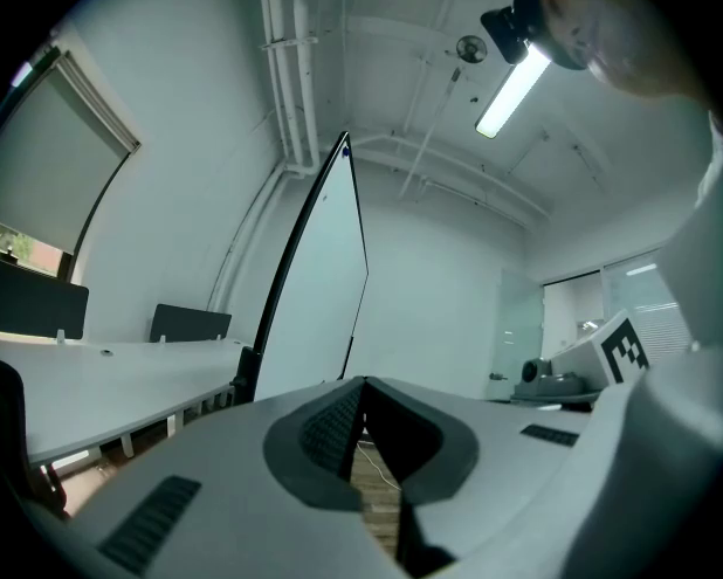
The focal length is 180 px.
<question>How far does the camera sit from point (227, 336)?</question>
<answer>155.4 centimeters</answer>
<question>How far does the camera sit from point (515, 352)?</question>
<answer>190.8 centimeters</answer>
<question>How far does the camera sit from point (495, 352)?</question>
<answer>188.8 centimeters</answer>
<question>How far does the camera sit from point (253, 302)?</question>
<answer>165.6 centimeters</answer>
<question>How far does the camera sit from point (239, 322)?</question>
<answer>160.2 centimeters</answer>
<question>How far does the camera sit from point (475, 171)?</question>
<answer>173.1 centimeters</answer>
